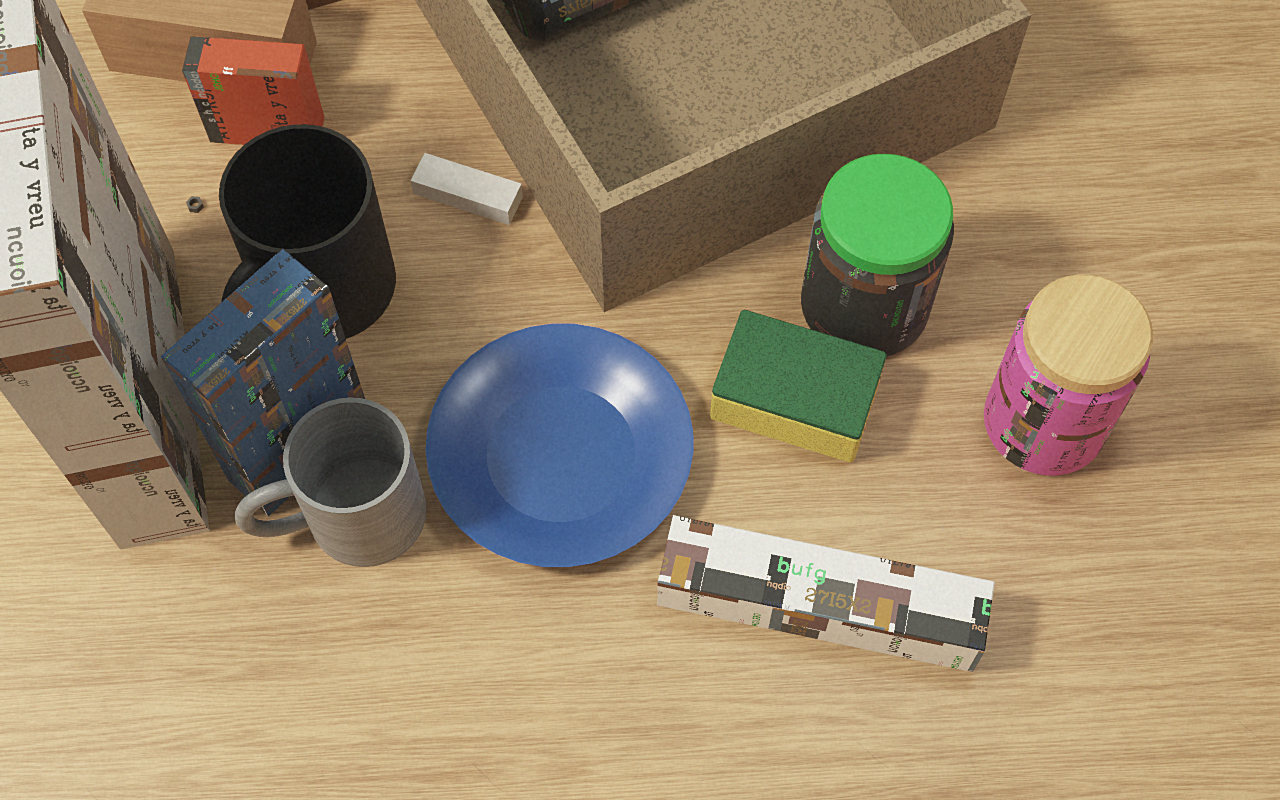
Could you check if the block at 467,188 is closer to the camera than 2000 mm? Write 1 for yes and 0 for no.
1
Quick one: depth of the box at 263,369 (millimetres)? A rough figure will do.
I'd estimate 928 mm.
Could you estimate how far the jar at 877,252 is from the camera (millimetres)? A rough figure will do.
992 mm, roughly.
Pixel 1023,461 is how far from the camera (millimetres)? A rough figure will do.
1047 mm or so.
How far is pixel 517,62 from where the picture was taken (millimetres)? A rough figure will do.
The camera is 1049 mm from pixel 517,62.
